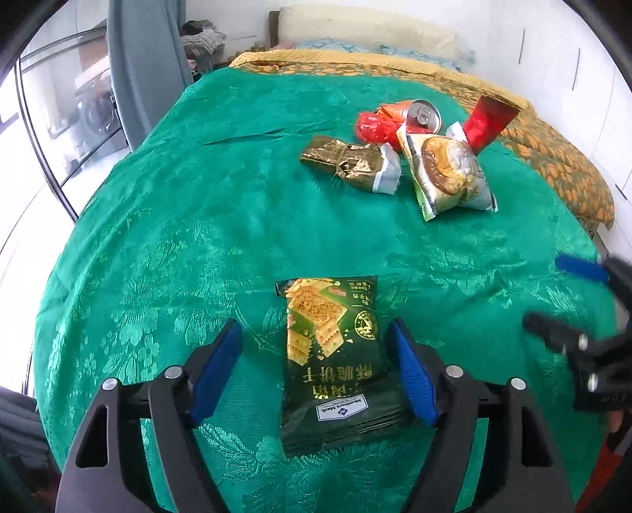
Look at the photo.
Q1. is the camera less than 7 centimetres away from the green cover near (197, 221)
Reply YES or NO.
A1. NO

Q2. How far apart, point to point, are the cracker packet near (336, 354) and the red bag near (488, 119) in cm?
A2. 21

Q3. From the camera's point of view, is the red bag near (488, 119) more than 32 centimetres away? Reply YES or NO.
A3. NO

Q4. I'd like the distance from the camera to the gold wrapper near (347, 162). I need it in cm.
A4. 18

Q5. how far between the can near (425, 116) and the green cover near (197, 221)
I need it in cm.
A5. 28

